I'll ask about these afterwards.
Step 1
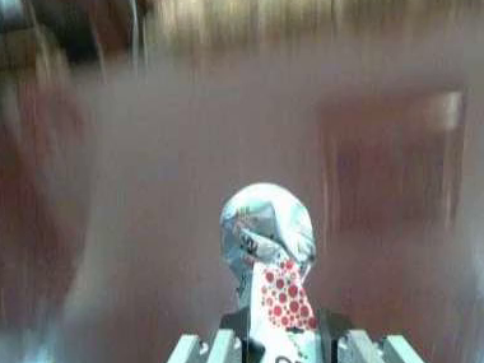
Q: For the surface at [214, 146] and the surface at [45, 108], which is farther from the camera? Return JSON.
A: {"result": "surface at [45, 108]"}
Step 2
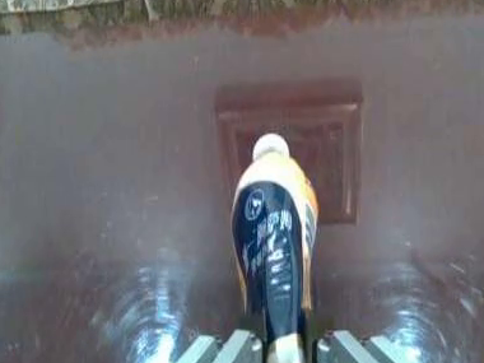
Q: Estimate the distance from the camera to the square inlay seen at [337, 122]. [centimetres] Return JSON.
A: {"result_cm": 46.1}
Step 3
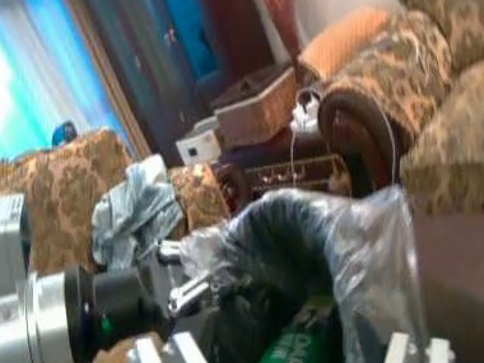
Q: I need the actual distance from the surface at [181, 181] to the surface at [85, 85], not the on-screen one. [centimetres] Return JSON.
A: {"result_cm": 262.1}
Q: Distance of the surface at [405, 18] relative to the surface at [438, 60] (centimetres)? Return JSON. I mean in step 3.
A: {"result_cm": 23.2}
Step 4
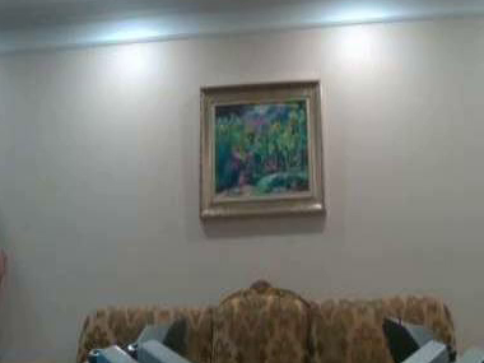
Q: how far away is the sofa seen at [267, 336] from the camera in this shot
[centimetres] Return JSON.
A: {"result_cm": 226.2}
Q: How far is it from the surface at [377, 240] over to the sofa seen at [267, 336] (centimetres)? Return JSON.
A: {"result_cm": 86.9}
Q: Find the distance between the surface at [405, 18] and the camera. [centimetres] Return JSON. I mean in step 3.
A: {"result_cm": 186.4}
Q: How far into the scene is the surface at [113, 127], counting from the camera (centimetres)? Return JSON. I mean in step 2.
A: {"result_cm": 52.0}
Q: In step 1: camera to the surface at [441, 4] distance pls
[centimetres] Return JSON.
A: {"result_cm": 101.7}
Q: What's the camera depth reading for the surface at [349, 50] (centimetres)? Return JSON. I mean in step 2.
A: {"result_cm": 57.0}
